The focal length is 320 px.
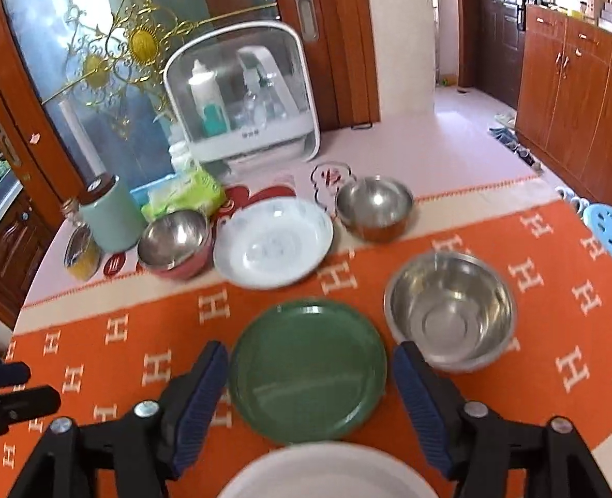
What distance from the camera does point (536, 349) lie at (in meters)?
0.291

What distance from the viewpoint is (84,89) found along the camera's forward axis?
541 mm

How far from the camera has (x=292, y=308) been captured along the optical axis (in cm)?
37.9

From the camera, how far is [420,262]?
353 mm

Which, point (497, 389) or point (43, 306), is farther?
point (43, 306)

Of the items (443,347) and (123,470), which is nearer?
(123,470)

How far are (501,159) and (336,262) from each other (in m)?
0.430

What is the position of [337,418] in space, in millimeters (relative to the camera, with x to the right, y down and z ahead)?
(32, 173, 289)

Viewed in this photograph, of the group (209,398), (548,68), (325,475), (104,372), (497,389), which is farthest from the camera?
(548,68)

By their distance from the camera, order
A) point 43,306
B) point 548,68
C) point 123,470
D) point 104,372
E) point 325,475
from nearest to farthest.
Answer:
point 123,470 → point 325,475 → point 104,372 → point 43,306 → point 548,68

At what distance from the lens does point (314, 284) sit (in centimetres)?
41.9

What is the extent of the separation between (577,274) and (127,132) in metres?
0.960

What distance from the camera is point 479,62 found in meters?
2.467

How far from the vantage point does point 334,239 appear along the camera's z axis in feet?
1.538

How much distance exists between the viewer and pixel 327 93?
2.198 ft

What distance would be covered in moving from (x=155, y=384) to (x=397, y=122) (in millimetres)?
732

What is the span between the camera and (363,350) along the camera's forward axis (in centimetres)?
33.2

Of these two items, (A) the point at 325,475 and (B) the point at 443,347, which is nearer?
(A) the point at 325,475

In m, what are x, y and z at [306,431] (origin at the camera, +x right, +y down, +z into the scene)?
(0.000, 0.185, 0.284)

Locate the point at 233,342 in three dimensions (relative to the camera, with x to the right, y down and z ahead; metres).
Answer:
(-0.092, 0.117, 0.378)

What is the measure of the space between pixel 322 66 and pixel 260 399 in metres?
0.653

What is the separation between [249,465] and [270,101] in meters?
0.565

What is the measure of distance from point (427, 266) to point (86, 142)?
2.342 feet
